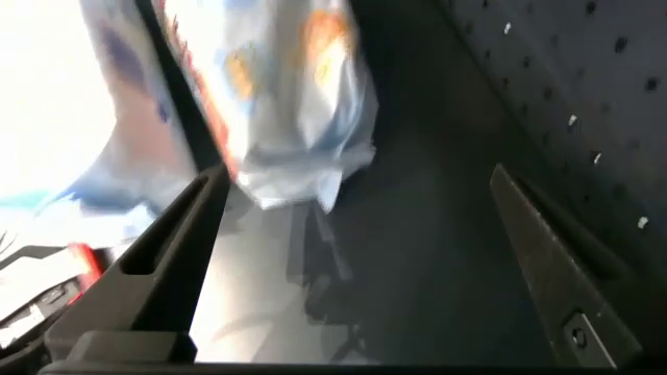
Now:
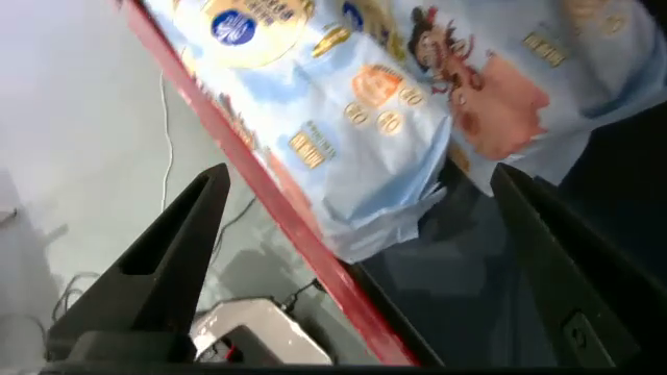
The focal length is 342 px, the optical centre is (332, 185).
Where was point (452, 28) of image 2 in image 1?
[176, 25]
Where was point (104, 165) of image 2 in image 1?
out of view
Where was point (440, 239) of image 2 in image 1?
hidden
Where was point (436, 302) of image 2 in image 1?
hidden
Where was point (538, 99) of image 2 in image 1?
[226, 129]
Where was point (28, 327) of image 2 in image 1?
out of view
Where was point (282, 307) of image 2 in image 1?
hidden
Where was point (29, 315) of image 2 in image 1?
out of view
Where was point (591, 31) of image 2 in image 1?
[304, 72]
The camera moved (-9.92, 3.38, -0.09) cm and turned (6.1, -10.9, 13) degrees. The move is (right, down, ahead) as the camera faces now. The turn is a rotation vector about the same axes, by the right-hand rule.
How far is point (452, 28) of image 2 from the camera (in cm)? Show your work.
Same point in image 1: (176, 25)
Lens distortion: small
Without the rotation = (176, 25) rotated by (-6.1, 10.9, -13) degrees = (229, 104)
Disparity in x = 229 - 452 = -223 px
Pixels from centre = 229 - 332 = -103 px
Depth = (focal length * move right - pixels from centre * move ahead) / disparity = (342 * (-9.92) - (-103) * (-0.09)) / (-223) = (-3392.64 - 9.27) / (-223) = -3401.91 / (-223) = 15.3 cm
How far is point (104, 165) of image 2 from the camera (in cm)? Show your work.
Same point in image 1: out of view, so can't triangulate
Depth ≈ 136.6 cm
